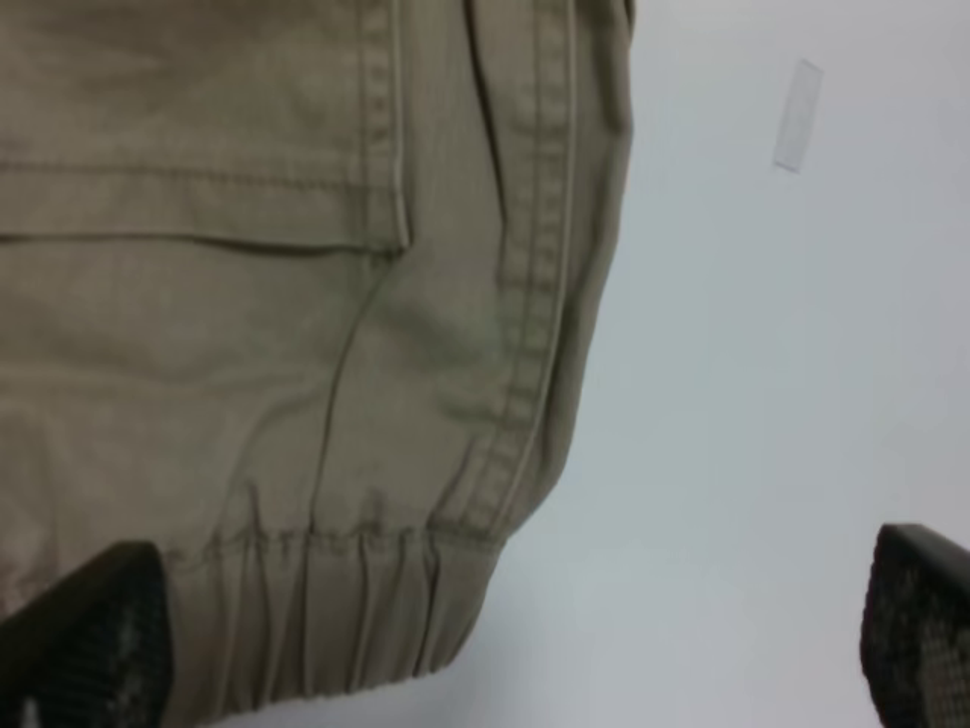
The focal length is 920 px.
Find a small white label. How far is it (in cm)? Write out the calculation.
Location: (807, 84)
Edge pixels: (787, 169), (810, 64)
Apparent span = sqrt((810 - 787)^2 + (169 - 64)^2) = 107 px
Physical span: about 3.2 cm
Depth = focal length * physical span / apparent span = 920 * 3.2 / 107 = 27.5 cm
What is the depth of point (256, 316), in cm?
21.5
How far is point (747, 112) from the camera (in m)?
0.284
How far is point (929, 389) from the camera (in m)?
0.360
